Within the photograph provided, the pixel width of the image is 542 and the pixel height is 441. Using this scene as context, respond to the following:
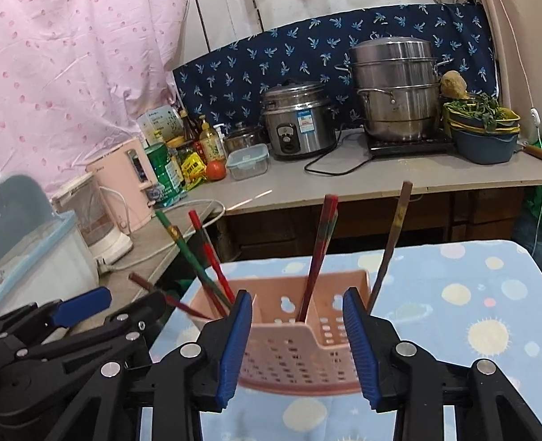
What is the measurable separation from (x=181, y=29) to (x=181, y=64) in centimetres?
19.8

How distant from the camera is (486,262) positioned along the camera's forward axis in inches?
14.40

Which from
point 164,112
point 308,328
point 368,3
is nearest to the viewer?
point 308,328

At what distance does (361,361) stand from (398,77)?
32.15 inches

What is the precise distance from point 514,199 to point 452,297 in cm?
60.2

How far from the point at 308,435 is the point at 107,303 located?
25.3 centimetres

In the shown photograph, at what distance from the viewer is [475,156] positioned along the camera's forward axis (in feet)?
2.030

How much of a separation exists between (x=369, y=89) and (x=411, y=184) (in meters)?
0.653

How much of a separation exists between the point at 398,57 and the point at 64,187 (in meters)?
0.955

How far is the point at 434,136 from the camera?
2.432 ft

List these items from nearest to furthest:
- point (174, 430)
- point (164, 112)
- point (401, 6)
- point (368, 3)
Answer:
point (174, 430) < point (401, 6) < point (368, 3) < point (164, 112)

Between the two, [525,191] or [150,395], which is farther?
[525,191]

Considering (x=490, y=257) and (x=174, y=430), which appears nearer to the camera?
(x=174, y=430)

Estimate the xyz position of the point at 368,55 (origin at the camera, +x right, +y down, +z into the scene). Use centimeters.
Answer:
(27.7, -49.5, 67.8)

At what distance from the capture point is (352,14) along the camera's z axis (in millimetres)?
859

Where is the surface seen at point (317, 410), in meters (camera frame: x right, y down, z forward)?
(0.051, 0.225, 0.270)

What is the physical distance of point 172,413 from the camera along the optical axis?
52 mm

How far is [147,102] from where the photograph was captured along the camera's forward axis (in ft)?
3.586

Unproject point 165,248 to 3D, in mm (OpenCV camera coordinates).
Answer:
(-243, 62, 599)

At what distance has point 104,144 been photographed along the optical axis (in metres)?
0.841

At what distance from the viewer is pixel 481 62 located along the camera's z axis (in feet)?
2.337

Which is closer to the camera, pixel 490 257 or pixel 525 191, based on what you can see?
pixel 490 257

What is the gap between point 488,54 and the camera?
689 millimetres
